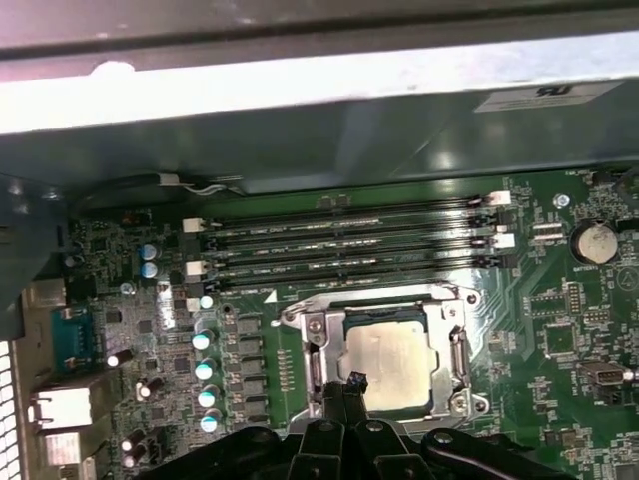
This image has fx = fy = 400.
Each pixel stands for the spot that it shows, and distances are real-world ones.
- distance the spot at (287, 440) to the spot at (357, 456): 2 cm.
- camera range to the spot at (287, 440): 11 cm.
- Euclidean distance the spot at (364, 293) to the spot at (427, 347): 4 cm.
